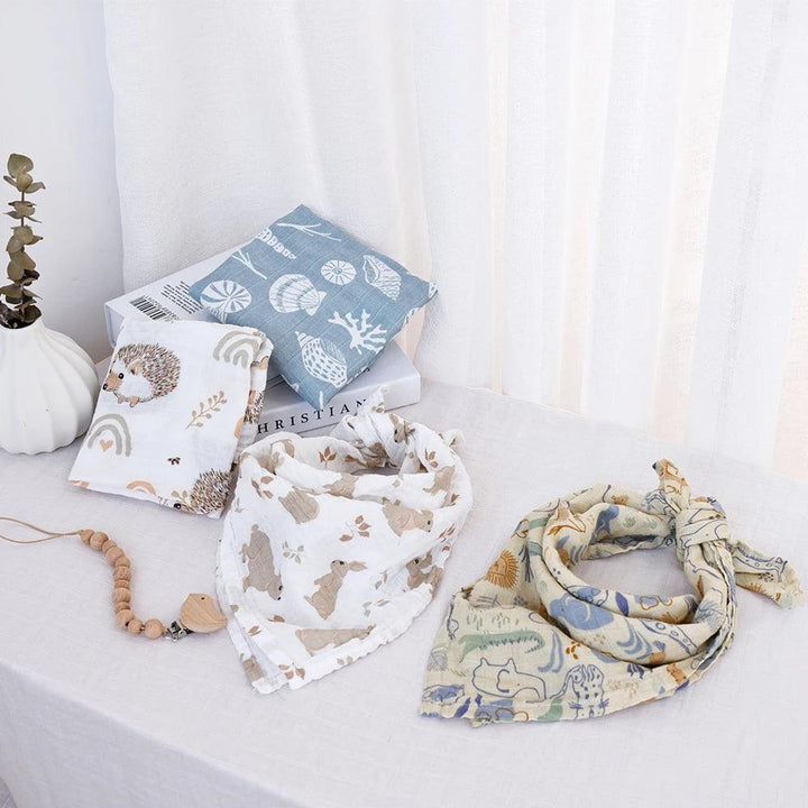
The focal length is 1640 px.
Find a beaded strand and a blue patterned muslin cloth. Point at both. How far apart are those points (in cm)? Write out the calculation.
Beaded strand: at (121, 586), depth ≈ 130.0 cm
Blue patterned muslin cloth: at (313, 300), depth ≈ 148.0 cm
Difference across the image ≈ 27.8 cm
Depth difference = 148.0 − 130.0 = 18.0 cm
Straight-line distance = √(difference across the image² + depth difference²) = √(27.8² + 18.0²) = 33.1 cm
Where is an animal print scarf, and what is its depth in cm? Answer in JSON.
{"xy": [593, 625], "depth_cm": 123.6}
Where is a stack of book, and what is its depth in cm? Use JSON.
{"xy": [277, 387], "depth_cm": 148.3}
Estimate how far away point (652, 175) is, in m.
1.405
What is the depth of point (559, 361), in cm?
158.0
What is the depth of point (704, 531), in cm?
128.8
